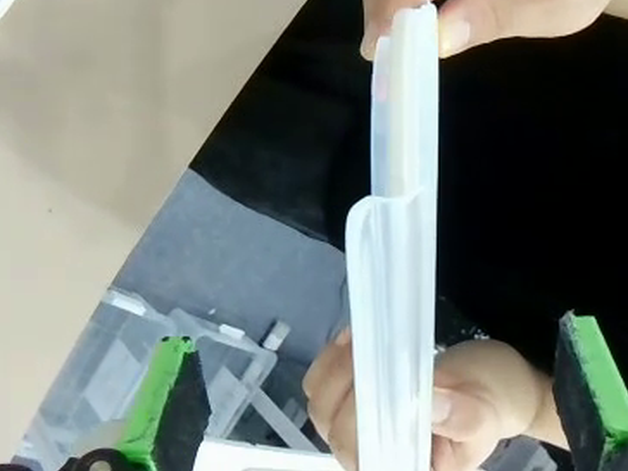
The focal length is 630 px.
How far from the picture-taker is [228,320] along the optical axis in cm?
200.2

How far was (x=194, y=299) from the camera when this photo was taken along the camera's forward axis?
187.7 cm

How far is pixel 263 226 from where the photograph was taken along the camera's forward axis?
1.94 metres

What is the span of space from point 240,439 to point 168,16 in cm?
182.1

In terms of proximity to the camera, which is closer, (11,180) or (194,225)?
(11,180)

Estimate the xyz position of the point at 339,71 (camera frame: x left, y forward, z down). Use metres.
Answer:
(-0.025, 0.658, -0.175)

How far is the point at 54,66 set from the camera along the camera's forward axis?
45.5 cm

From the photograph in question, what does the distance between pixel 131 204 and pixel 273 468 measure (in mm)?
514

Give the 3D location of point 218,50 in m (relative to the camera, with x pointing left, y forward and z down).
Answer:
(0.088, 0.543, -0.164)

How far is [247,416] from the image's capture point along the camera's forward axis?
6.802 feet

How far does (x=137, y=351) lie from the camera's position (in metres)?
1.75

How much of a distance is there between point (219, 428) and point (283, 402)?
0.26m

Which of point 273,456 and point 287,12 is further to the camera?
point 273,456

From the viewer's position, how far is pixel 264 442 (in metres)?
2.11

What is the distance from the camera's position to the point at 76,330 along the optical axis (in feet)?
1.88

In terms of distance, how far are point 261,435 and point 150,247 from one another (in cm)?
81.3

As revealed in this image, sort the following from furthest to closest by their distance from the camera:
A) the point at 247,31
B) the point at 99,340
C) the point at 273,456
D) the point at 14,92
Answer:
the point at 99,340
the point at 273,456
the point at 247,31
the point at 14,92

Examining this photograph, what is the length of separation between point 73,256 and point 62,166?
0.09m

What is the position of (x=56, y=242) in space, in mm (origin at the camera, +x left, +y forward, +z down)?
(227, 523, 8)

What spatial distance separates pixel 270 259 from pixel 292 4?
1.48 metres

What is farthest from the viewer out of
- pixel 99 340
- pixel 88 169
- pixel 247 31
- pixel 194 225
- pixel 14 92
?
pixel 194 225

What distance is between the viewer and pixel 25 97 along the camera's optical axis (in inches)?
17.74

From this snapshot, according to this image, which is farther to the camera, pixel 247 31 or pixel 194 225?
pixel 194 225
